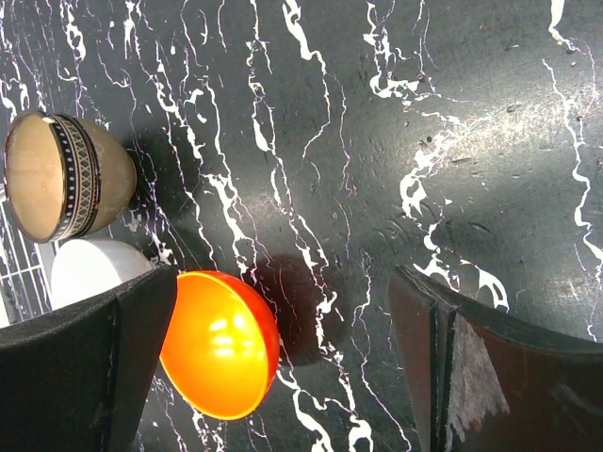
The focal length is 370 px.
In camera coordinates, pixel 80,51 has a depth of 39 cm.
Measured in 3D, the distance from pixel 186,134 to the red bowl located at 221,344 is 18 cm.
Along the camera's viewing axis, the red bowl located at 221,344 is 31 cm out.
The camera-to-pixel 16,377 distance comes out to 7 cm.
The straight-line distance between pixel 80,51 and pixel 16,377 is 42 cm.
